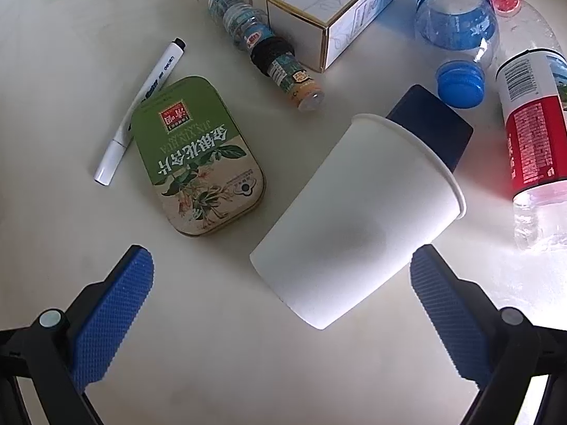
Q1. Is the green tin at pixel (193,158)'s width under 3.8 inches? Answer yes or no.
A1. yes

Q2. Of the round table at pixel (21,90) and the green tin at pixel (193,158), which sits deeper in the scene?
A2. The more distant is the round table.

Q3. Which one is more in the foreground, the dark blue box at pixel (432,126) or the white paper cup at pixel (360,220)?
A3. It looks like the white paper cup is nearer.

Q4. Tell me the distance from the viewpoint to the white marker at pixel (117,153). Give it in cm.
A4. The white marker at pixel (117,153) sits about 19.5 centimetres away.

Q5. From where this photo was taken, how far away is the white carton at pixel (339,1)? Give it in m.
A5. Depth: 0.174 metres.

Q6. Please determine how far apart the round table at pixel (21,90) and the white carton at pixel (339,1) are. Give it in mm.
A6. Looks like 284 millimetres.

